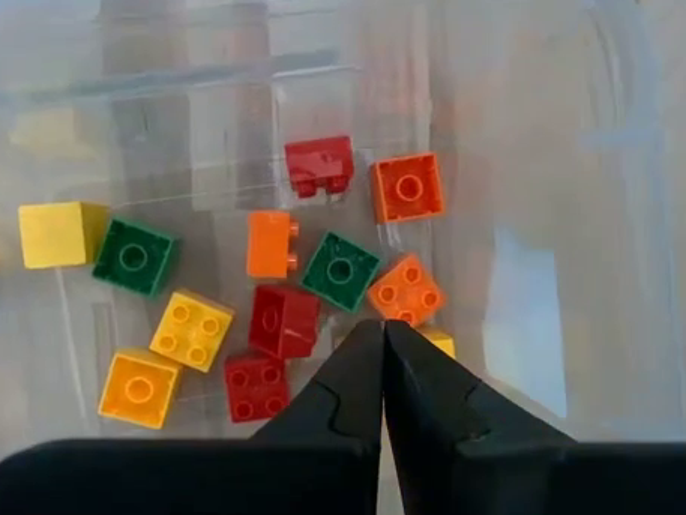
Pixel x=439, y=68 has a depth from the camera of 10.8 inches.
From the lens, pixel x=515, y=422 is about 2.5 inches away.
Depth-wise, pixel x=632, y=334 exceeds pixel x=323, y=141 by 1.9 inches.
From pixel x=632, y=334 to pixel x=96, y=108 it is 13.1 inches.
